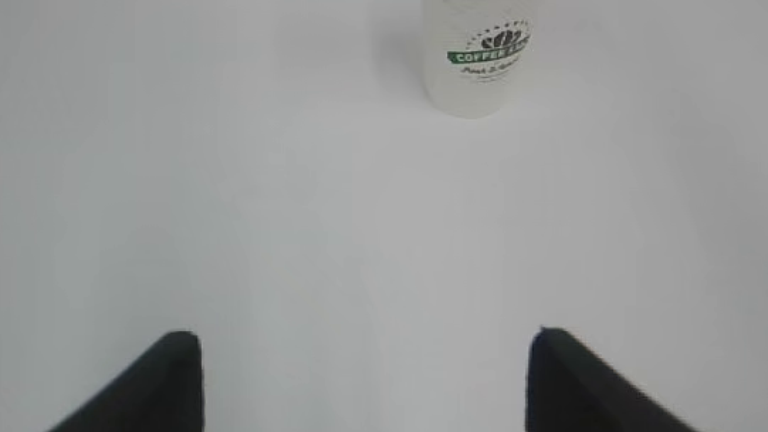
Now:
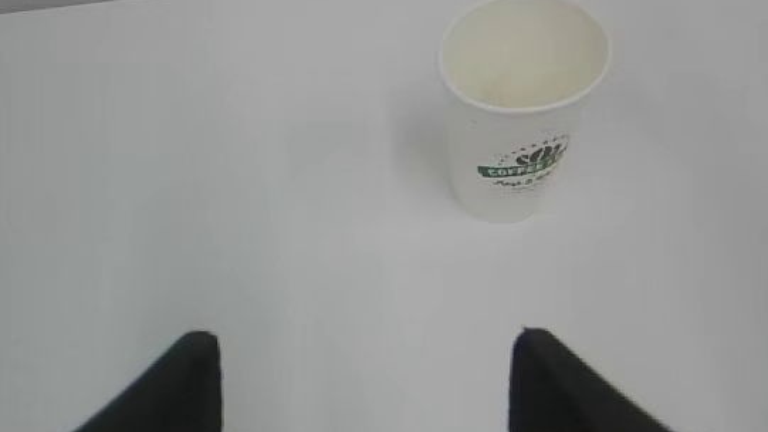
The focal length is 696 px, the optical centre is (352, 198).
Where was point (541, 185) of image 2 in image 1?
[504, 77]
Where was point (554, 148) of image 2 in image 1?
[515, 34]
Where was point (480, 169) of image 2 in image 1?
[449, 55]
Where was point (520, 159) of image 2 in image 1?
[484, 43]
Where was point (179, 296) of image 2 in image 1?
[176, 169]
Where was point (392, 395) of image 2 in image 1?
[366, 249]
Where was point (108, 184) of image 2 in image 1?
[111, 78]
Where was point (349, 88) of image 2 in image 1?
[335, 8]
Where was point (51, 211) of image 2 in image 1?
[58, 99]
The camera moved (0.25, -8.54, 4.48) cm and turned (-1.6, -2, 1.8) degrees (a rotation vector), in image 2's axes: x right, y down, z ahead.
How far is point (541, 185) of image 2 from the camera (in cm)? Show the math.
Same point in image 1: (504, 77)
Lens distortion: small
Corrected for the turn = (504, 77) rotated by (1.6, 2, -1.8) degrees = (526, 51)
Shift in y = 51 - 185 = -134 px
Pixels from centre = 51 - 198 = -147 px
Depth = (focal length * move down - pixels from centre * move ahead) / shift = (696 * (-8.54) - (-147) * 4.48) / (-134) = (-5943.84 - (-658.56)) / (-134) = -5285.28 / (-134) = 39.4 cm
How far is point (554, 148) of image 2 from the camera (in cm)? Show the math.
Same point in image 1: (515, 34)
Lens distortion: small
Corrected for the turn = (515, 34) rotated by (1.6, 2, -1.8) degrees = (536, 6)
Shift in y = 6 - 148 = -142 px
Pixels from centre = 6 - 198 = -192 px
Depth = (focal length * move down - pixels from centre * move ahead) / shift = (696 * (-8.54) - (-192) * 4.48) / (-142) = (-5943.84 - (-860.16)) / (-142) = -5083.68 / (-142) = 35.8 cm
